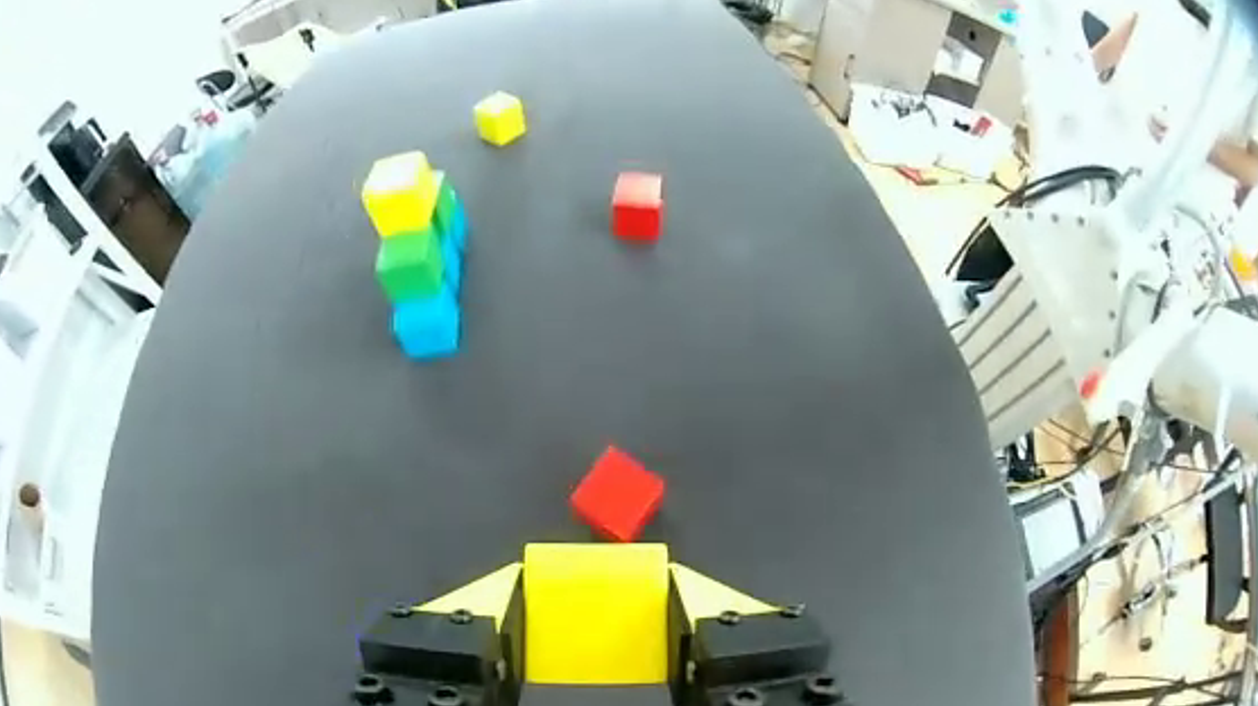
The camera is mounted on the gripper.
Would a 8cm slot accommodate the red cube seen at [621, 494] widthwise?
Yep.
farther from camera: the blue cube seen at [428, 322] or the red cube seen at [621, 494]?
My answer is the blue cube.
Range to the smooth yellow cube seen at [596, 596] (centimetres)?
10.4cm from the camera.
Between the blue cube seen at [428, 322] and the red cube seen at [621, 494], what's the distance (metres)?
The distance is about 0.139m.
